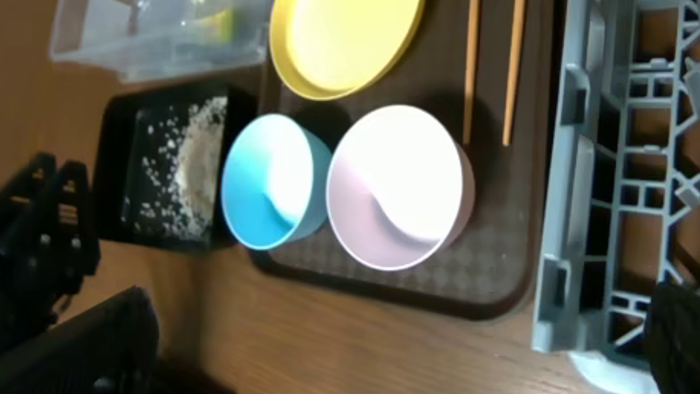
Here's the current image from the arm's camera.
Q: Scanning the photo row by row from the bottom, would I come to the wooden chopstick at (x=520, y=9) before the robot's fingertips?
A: no
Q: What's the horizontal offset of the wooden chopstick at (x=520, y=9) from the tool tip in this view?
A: 0.094m right
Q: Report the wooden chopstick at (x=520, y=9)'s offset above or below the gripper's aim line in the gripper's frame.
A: 0.012m up
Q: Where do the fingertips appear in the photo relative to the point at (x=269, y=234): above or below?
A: below
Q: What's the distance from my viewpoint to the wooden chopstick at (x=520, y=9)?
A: 0.367m
